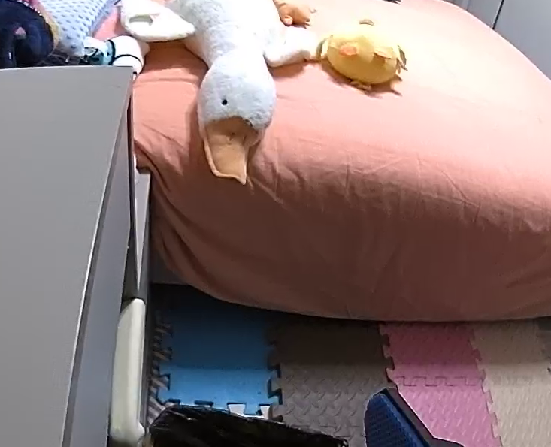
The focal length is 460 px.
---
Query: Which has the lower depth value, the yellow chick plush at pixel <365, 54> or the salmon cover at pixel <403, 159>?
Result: salmon cover
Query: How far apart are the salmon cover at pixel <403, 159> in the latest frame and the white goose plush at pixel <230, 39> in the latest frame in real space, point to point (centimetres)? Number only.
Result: 41.6
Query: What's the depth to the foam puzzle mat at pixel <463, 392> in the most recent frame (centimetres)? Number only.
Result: 106.1
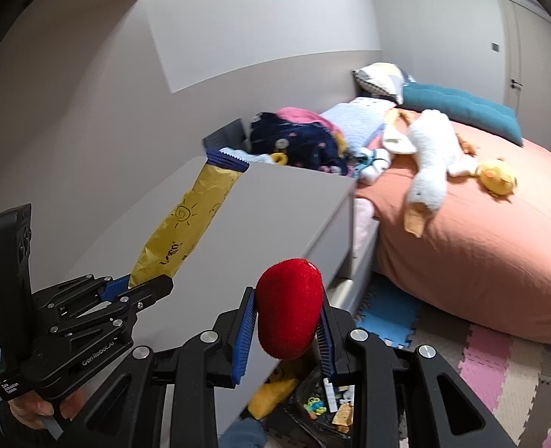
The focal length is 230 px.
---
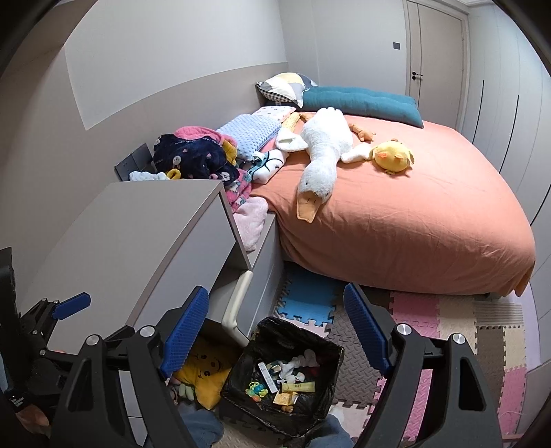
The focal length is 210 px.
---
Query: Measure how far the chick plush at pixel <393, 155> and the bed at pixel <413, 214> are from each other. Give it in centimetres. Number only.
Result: 31.5
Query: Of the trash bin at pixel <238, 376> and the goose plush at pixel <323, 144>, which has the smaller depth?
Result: trash bin
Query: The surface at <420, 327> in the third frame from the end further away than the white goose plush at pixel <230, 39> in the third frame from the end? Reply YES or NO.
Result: YES
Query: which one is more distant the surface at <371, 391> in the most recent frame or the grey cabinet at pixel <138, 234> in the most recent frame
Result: surface at <371, 391> in the most recent frame
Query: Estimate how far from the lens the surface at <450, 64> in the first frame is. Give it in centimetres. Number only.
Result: 134.9
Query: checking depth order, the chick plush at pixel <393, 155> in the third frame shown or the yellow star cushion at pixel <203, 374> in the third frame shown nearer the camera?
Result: yellow star cushion
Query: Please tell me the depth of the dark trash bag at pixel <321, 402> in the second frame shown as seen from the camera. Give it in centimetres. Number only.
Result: 65.4
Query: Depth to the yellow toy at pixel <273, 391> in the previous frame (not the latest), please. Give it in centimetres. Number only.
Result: 67.5
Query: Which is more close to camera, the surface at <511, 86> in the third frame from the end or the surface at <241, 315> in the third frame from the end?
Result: surface at <241, 315> in the third frame from the end
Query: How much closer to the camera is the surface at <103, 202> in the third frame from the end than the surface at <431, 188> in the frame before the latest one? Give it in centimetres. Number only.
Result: 36.0
